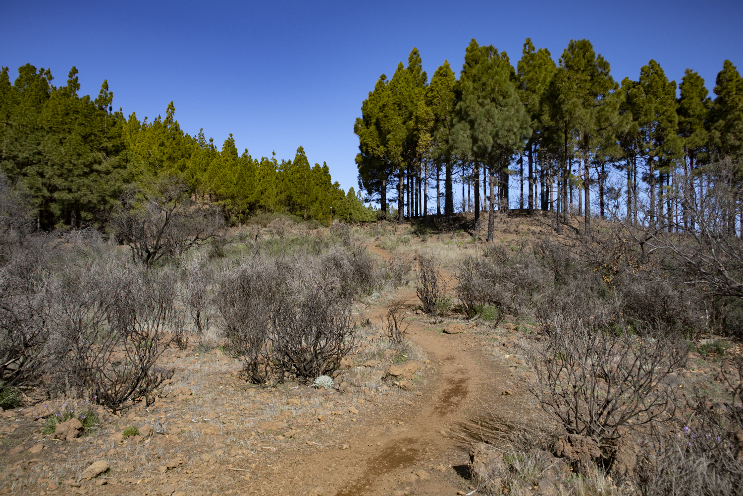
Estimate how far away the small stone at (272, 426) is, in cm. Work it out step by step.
Opposite edges: (258, 426), (287, 425)
Actual size ≈ 32.9 cm
Apparent size = √((287 − 258)² + (426 − 425)²) = 29 px
Focal length ≈ 390 px
Distance from the camera = focal length × actual size ÷ apparent size = 390 × 32.9 ÷ 29 = 442.4 cm
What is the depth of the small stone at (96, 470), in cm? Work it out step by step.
Opposite edges: (81, 477), (108, 464)
Actual size ≈ 26.0 cm
Apparent size = √((108 − 81)² + (477 − 464)²) = 30 px
Distance from the camera = focal length × actual size ÷ apparent size = 390 × 26.0 ÷ 30 = 338.0 cm
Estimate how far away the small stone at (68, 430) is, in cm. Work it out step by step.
Opposite edges: (54, 434), (82, 424)
Actual size ≈ 29.3 cm
Apparent size = √((82 − 54)² + (434 − 424)²) = 30 px
Distance from the camera = focal length × actual size ÷ apparent size = 390 × 29.3 ÷ 30 = 380.9 cm
